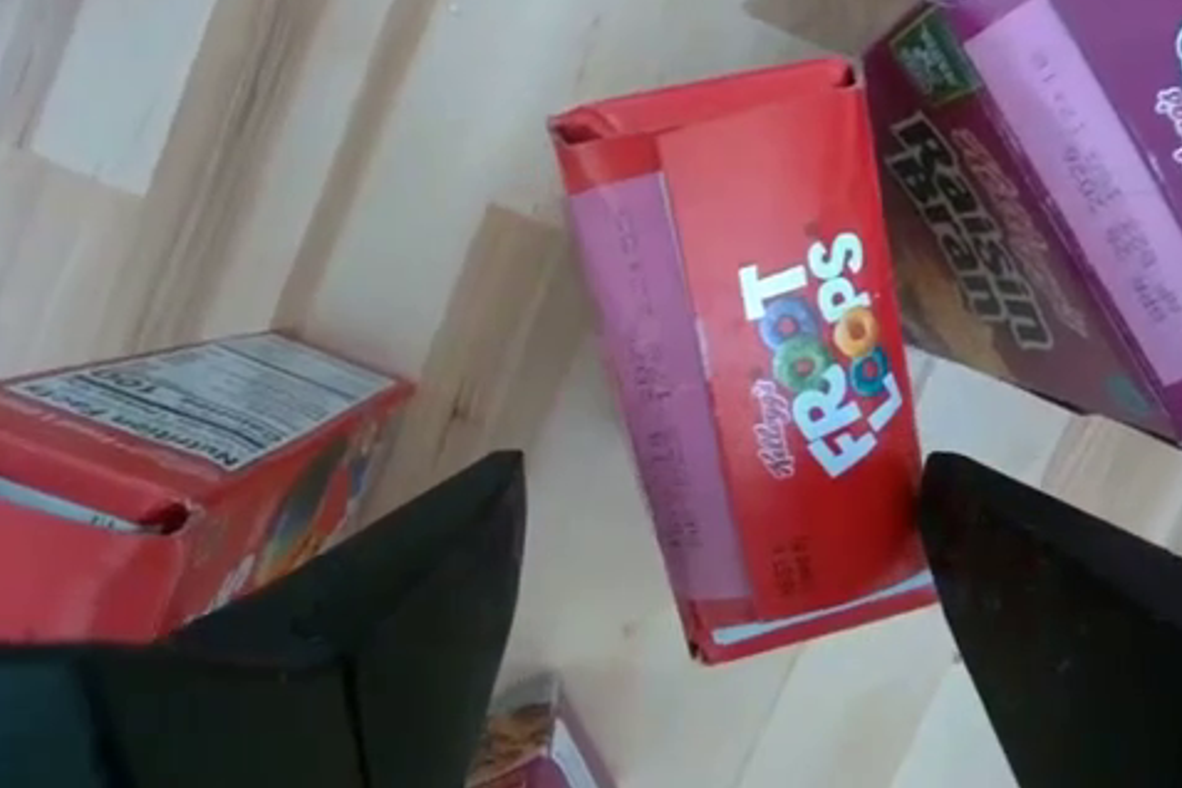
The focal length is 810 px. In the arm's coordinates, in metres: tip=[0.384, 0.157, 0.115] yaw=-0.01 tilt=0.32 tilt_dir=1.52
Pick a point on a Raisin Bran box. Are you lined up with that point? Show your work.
Raisin Bran box: pixel (1153, 149)
Where the gripper would land: (731, 485)
Gap right in the image ≈ 0.053 m
Gap up in the image ≈ 0.045 m
Image right, in the arm's axes = (cos(yaw), sin(yaw)) = (cos(-0.01), sin(-0.01)) = (1.000, -0.010)
Image up, in the arm's axes = (-sin(yaw), cos(yaw)) = (0.010, 1.000)
Move = gap right * image right + gap up * image up = 0.053 * (1.000, -0.010) + 0.045 * (0.010, 1.000) = (0.053, 0.044) m
Target = tip + move = (0.384, 0.157) + (0.053, 0.044) = (0.437, 0.201) m
Length of the move = sqrt(0.053^2 + 0.044^2) = 0.069 m
Lined up (within 0.02 m)? 0.069 >= 0.02, so no
